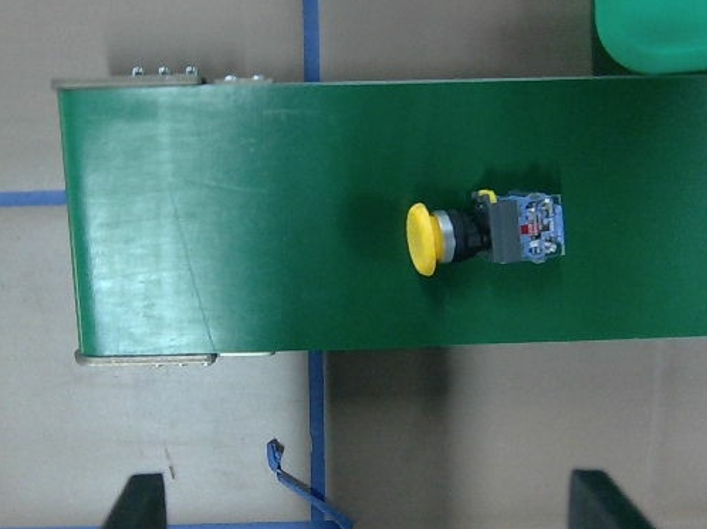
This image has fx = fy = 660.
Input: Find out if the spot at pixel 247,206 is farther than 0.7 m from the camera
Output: Nope
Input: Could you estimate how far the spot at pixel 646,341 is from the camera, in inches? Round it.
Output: Around 18 in
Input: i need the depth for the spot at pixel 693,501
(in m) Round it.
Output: Around 0.49 m
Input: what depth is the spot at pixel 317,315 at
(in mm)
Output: Around 368 mm
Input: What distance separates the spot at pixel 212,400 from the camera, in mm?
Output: Around 452 mm
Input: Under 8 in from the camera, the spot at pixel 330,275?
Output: Nope
